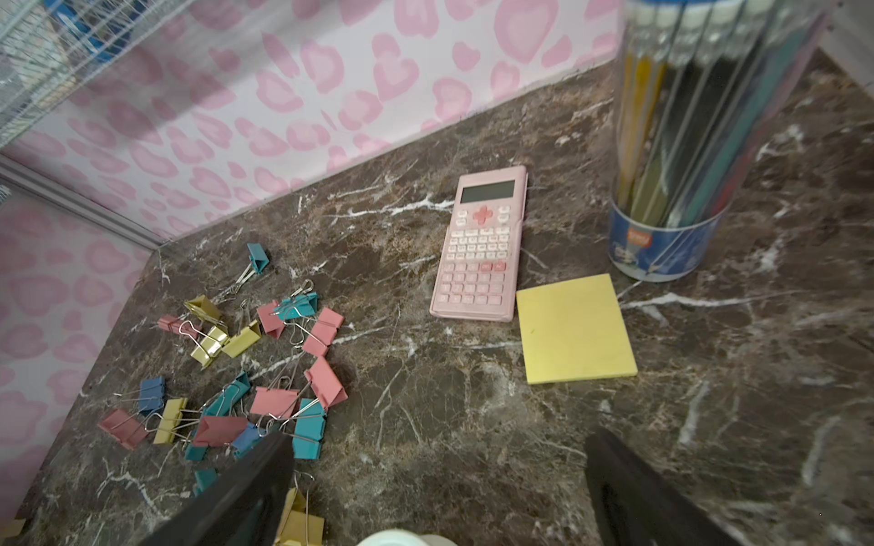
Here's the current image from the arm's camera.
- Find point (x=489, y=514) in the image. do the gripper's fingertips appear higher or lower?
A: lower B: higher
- B
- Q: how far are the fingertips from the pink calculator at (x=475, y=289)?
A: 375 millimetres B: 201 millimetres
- B
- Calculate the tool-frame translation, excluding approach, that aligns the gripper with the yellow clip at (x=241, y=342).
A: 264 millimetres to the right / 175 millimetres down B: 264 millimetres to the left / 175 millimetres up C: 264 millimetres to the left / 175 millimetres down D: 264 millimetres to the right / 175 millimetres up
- C
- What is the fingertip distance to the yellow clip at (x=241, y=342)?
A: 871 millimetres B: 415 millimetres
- B
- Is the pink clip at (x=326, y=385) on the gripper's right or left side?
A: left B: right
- A
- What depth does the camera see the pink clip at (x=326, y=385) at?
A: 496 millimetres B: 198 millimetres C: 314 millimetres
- C
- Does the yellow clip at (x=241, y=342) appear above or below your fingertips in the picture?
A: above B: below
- A
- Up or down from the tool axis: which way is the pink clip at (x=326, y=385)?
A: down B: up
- A
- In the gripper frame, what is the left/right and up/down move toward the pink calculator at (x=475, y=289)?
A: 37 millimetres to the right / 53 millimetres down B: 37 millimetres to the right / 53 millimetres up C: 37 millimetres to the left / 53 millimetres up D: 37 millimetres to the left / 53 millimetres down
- A
